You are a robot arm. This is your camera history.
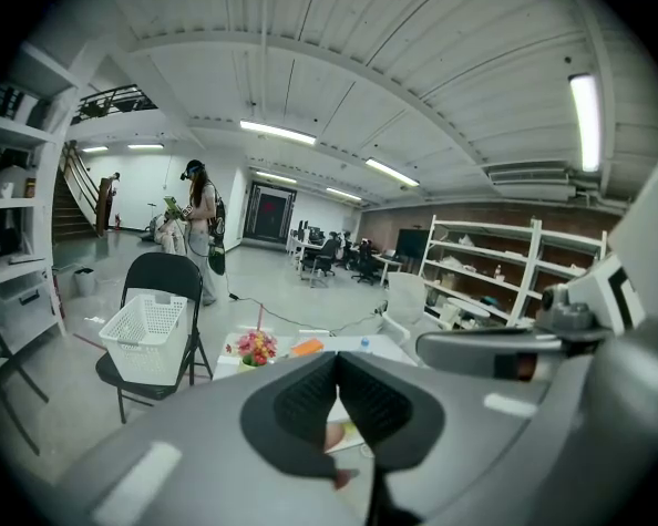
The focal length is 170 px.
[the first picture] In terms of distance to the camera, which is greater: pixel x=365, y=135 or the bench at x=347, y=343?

pixel x=365, y=135

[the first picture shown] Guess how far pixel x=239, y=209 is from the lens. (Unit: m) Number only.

4.77

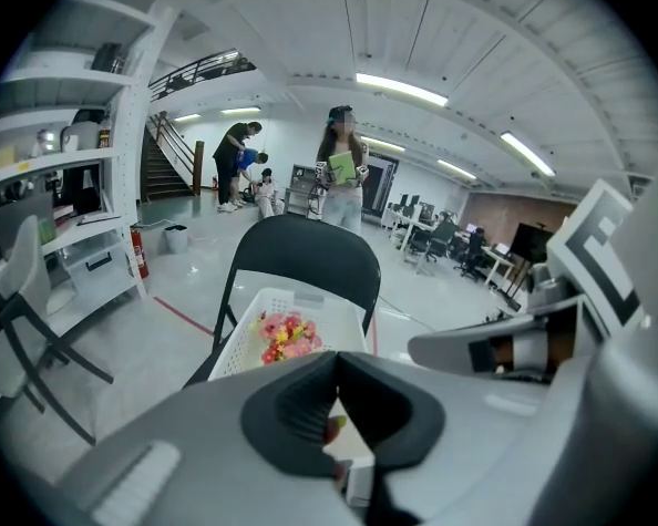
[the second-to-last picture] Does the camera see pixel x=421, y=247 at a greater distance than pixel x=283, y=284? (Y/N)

Y

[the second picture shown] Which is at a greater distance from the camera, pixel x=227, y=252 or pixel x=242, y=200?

pixel x=242, y=200

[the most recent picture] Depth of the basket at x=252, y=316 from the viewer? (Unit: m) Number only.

0.35

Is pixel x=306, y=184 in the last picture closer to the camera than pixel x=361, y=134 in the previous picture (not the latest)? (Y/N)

N

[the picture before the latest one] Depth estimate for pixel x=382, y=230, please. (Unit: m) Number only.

5.66

